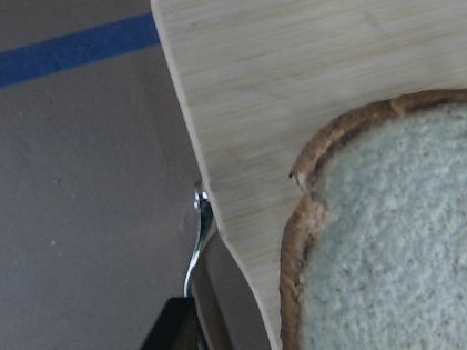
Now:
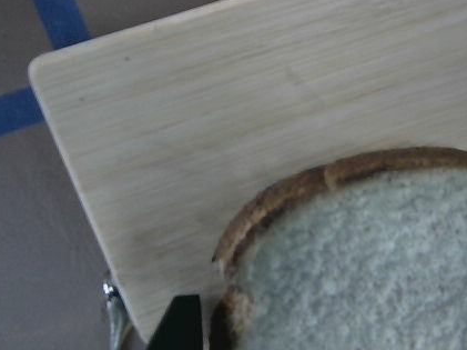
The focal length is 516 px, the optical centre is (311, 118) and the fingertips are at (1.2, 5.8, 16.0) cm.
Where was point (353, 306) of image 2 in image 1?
[409, 221]
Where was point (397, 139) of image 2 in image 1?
[454, 81]
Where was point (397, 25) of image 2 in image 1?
out of view
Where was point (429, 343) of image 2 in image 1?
out of view
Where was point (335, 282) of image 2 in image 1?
[396, 198]
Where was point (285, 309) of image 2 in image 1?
[353, 219]
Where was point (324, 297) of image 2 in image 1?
[386, 211]
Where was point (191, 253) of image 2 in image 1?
[272, 168]
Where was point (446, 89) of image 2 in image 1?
out of view
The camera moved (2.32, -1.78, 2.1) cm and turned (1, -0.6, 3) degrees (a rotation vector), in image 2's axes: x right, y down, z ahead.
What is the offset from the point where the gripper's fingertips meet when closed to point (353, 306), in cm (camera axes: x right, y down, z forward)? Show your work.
Match in image 1: (409, 221)
Lens distortion: small
Corrected for the turn = (409, 221) rotated by (-1, 0.6, -3) degrees = (420, 225)
Parallax in y = 225 − 306 = -81 px
Pixels from centre = 225 − 118 = 107 px
Depth = (focal length × move down − pixels from centre × move ahead) / parallax = (516 × (-1.78) − 107 × 2.1) / (-81) = (-918.48 − 224.7) / (-81) = -1143.18 / (-81) = 14.1 cm
Right of the camera = (x − centre x) × depth / focal length = (353 − 311) × 14.1 / 516 = 1.1 cm
Down from the camera = (y − centre y) × depth / focal length = (306 − 118) × 14.1 / 516 = 5.1 cm
Offset = (right, down, depth) − fingertips = (1.1, 5.1, 14.1) − (1.2, 5.8, 16.0) = (-0.1, -0.7, -1.9) cm
Between the fingers? yes
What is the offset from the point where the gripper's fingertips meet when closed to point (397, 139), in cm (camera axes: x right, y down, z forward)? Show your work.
Match in image 1: (454, 81)
Lens distortion: small
Corrected for the turn = (454, 81) rotated by (-1, 0.6, -3) degrees = (458, 82)
Parallax in x = 458 − 397 = 61 px
Pixels from centre = 458 − 311 = 147 px
Depth = (focal length × move right − pixels from centre × move ahead) / parallax = (516 × 2.32 − 147 × 2.1) / 61 = (1197.12 − 308.7) / 61 = 888.42 / 61 = 14.6 cm
Right of the camera = (x − centre x) × depth / focal length = (397 − 311) × 14.6 / 516 = 2.4 cm
Down from the camera = (y − centre y) × depth / focal length = (139 − 118) × 14.6 / 516 = 0.6 cm
Offset = (right, down, depth) − fingertips = (2.4, 0.6, 14.6) − (1.2, 5.8, 16.0) = (1.2, -5.2, -1.4) cm
Between the fingers? no
